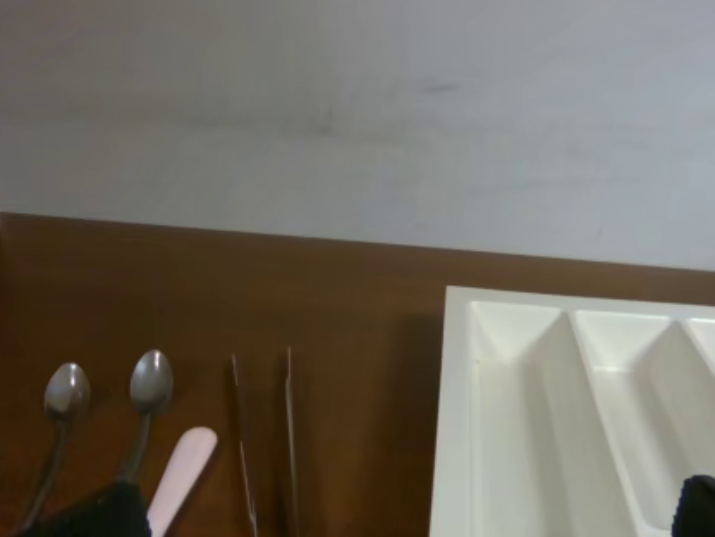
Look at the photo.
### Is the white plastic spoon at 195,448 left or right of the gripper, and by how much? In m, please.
0.133 m to the left

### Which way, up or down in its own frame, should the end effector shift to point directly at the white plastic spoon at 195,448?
down

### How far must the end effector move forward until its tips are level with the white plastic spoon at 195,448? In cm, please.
19.2 cm

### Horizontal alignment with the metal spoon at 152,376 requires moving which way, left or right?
left

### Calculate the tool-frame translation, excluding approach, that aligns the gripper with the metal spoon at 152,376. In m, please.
0.177 m to the left / 0.131 m down

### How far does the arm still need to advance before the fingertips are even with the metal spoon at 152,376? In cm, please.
24.4 cm

